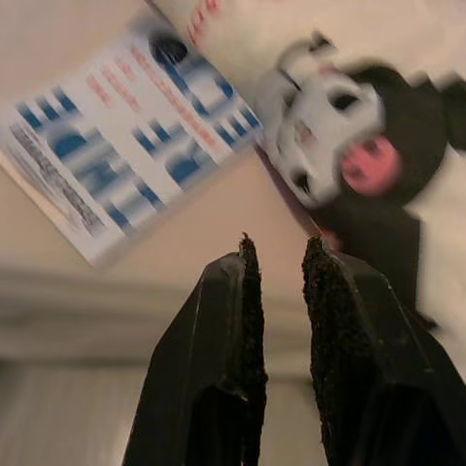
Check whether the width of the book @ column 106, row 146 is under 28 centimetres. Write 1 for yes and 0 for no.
1
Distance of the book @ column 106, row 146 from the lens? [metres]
Looks like 0.313 metres.
